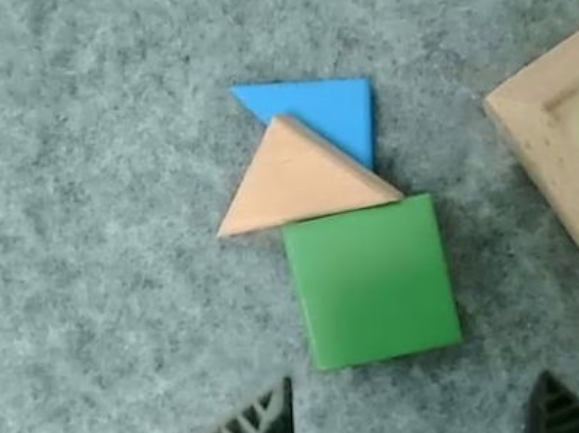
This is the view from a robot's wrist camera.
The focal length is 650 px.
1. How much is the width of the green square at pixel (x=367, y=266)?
3.1 cm
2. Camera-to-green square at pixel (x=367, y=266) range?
13.6 cm
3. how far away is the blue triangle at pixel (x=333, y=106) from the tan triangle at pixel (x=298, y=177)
2.0 cm
